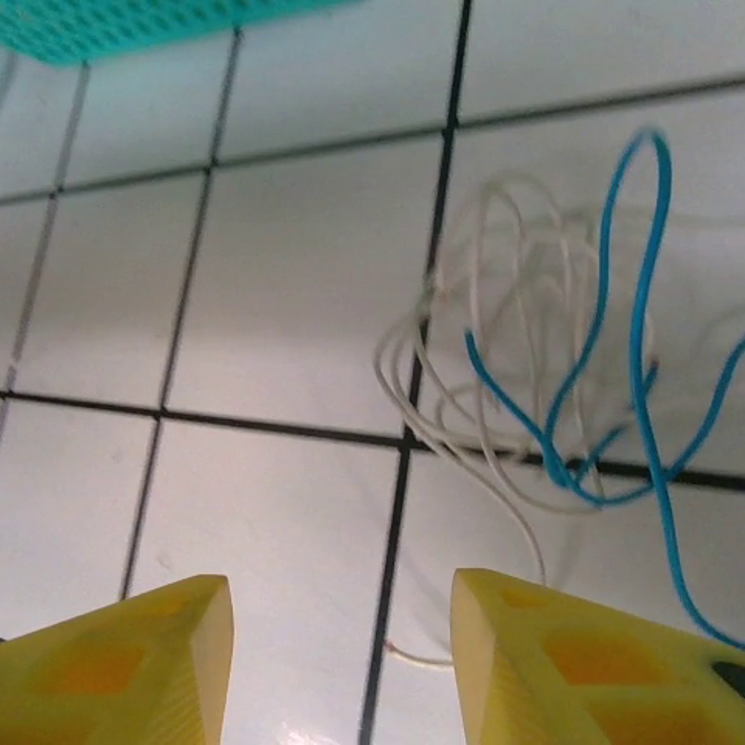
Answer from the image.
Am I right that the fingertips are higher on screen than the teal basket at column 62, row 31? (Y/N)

N.

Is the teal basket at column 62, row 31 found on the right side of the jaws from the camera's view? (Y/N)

N.

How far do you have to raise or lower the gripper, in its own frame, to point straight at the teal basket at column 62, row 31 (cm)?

It's 9 cm up.

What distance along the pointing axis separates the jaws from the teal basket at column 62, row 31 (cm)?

23 cm or so.

